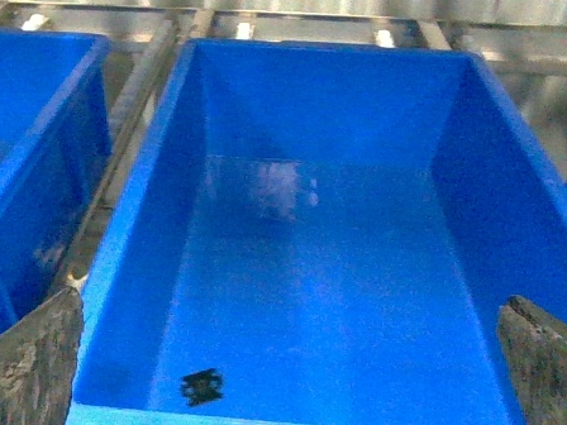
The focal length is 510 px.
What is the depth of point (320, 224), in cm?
62.6
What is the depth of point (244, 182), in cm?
68.4
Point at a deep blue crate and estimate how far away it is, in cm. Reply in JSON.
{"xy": [336, 208], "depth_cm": 64.9}
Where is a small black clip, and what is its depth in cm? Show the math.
Position in the image: (201, 387)
Endpoints: (181, 394), (222, 381)
Size in pixels = √((222 − 181)² + (394 − 381)²) = 43 px
Physical size ≈ 3.8 cm
Distance from the camera = focal length × physical size ÷ size in pixels = 510 × 3.8 ÷ 43 = 45.1 cm
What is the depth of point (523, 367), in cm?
9.1
